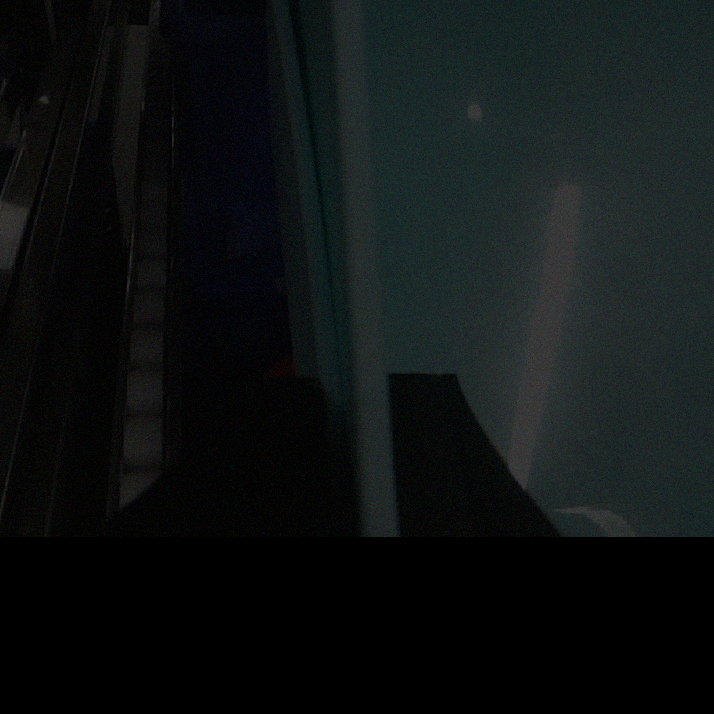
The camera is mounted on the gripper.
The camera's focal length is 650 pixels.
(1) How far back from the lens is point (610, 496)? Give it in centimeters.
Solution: 20.3 centimetres.
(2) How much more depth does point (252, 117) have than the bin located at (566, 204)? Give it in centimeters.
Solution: Point (252, 117) is farther by 36.9 centimetres.
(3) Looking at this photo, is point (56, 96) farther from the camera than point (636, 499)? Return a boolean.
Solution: true
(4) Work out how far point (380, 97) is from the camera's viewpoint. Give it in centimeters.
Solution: Estimated at 21.5 centimetres.
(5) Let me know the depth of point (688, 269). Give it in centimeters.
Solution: Estimated at 21.8 centimetres.
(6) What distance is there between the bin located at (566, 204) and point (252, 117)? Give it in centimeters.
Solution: Close to 42.0 centimetres.
